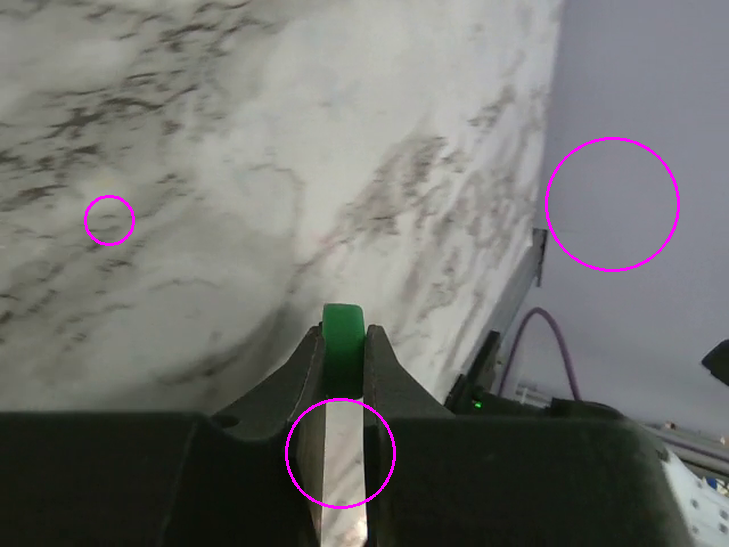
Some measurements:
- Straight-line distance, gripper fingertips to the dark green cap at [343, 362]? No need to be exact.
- The dark green cap at [343, 362] sits 20 mm from the gripper's fingertips.
